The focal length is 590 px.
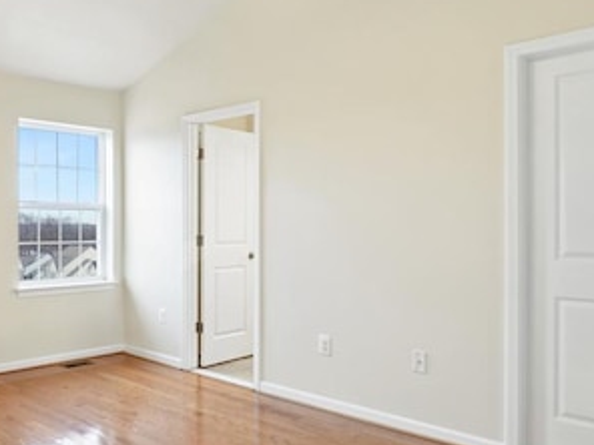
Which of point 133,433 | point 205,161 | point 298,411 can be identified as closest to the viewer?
point 133,433

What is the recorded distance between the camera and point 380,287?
3668mm

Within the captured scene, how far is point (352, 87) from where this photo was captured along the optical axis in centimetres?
379

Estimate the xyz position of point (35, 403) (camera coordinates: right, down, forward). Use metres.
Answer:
(-1.74, 1.21, 3.63)

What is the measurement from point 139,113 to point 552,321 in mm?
3512

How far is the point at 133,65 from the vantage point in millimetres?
4806

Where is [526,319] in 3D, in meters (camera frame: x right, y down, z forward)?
(1.10, 0.49, 3.28)

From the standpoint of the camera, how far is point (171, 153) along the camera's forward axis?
189 inches

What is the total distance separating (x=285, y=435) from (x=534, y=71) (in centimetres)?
229

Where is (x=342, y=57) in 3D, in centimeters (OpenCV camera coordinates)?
(24, -102, 383)

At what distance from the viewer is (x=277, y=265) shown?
4.12 metres

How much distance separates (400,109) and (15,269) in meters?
3.13

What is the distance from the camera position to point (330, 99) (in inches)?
153

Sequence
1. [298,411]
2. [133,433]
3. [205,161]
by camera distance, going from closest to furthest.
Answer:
1. [133,433]
2. [298,411]
3. [205,161]

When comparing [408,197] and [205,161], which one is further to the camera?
[205,161]

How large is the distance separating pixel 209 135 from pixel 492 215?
2.39 m

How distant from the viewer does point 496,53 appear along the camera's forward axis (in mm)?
3307

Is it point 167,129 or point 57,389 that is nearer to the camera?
point 57,389

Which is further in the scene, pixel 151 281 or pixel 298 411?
pixel 151 281

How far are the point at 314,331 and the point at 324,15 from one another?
2019 millimetres

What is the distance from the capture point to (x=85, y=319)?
4.94 m

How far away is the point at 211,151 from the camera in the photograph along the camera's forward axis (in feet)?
16.0

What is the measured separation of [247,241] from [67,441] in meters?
2.56
